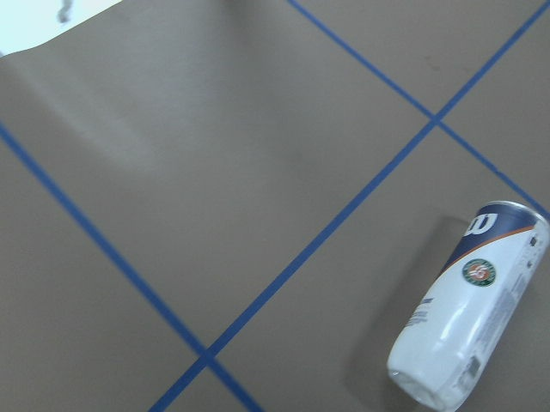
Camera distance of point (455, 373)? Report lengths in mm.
346

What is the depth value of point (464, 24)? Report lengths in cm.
60.5

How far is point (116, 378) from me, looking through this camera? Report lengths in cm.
36.0

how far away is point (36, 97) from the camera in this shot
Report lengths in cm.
44.9

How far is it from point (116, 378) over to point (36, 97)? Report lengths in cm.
31.9

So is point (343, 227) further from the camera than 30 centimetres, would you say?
yes

